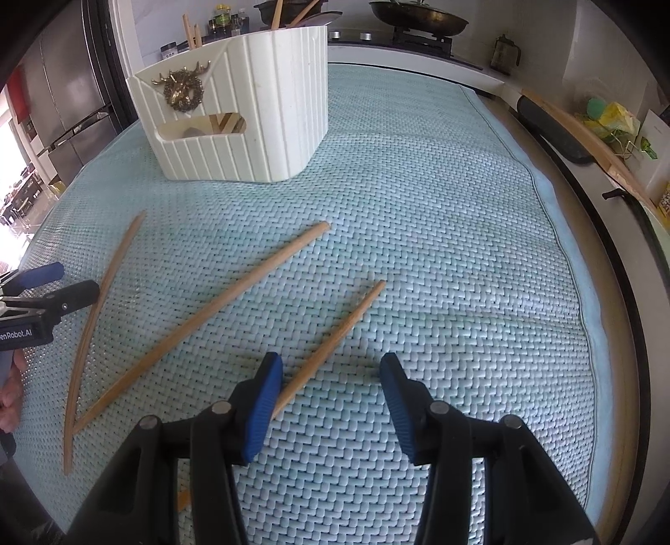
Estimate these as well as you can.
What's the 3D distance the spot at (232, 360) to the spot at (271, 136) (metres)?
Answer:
approx 0.152m
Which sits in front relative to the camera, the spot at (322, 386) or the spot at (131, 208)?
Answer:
Pretty sure it's the spot at (322, 386).
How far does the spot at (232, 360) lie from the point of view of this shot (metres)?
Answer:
That's 0.127m.
